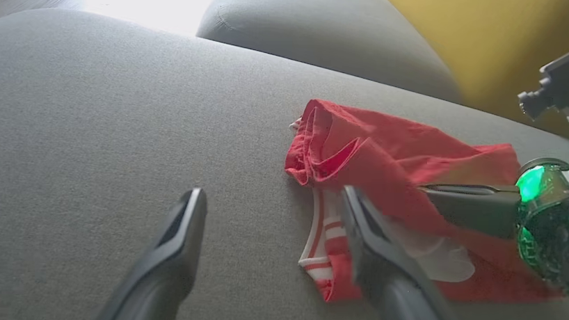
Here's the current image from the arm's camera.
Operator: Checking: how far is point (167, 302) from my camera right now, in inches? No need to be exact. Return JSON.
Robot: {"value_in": 3}
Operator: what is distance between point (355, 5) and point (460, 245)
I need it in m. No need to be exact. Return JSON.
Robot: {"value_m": 0.79}
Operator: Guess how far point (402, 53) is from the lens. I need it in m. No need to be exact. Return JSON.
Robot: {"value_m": 0.72}
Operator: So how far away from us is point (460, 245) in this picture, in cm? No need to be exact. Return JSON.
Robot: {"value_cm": 24}
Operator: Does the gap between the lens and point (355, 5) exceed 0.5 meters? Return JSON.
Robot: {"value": true}
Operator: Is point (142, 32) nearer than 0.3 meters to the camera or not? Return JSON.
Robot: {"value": false}
